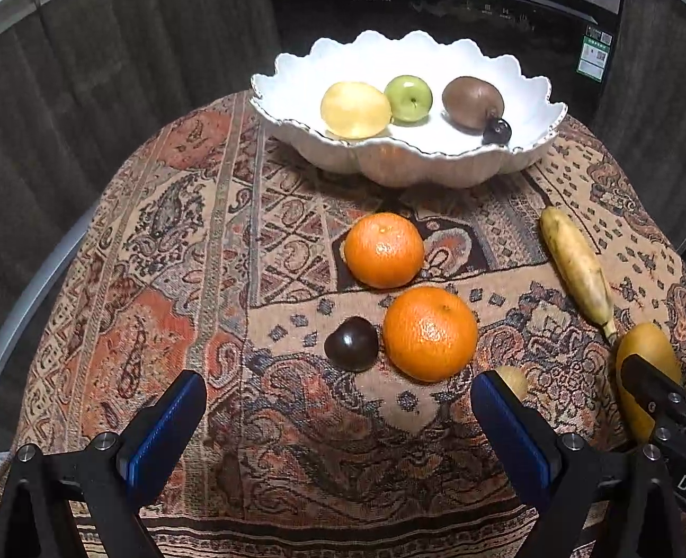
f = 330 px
At what distance from the camera does pixel [433, 307] appear?
About 5.7 inches.
What's the length of the vector from pixel [455, 440] to pixel [433, 307]?
~2.7 inches
Which has the larger distance to the camera, pixel [455, 440] or pixel [163, 324]?
Looks like pixel [163, 324].
Please report the distance between the lens and pixel [144, 83].
It's 14.3 inches away.
